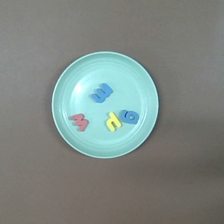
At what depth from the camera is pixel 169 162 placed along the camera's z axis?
0.602m

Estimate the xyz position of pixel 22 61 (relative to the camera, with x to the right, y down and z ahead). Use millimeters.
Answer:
(-172, -96, 574)

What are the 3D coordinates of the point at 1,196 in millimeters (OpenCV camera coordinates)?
(-230, 175, 590)

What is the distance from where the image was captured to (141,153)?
23.51 inches

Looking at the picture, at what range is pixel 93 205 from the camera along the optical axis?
0.600 metres

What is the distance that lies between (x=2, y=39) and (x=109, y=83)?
22.1 centimetres

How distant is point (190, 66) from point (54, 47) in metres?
0.262

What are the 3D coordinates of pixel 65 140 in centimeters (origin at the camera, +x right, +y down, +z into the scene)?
(-9.3, 5.8, 58.8)

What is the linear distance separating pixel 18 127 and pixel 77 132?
0.120 meters

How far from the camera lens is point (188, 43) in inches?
23.11

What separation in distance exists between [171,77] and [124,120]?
0.122m

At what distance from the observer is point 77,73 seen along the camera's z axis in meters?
0.570

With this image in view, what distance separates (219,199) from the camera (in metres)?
0.613

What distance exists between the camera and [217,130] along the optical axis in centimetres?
60.2

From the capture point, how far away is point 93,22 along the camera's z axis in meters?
0.576

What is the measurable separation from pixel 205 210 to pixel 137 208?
0.467ft

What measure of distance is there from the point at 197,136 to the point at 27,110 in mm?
341

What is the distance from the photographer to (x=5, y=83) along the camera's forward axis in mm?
575
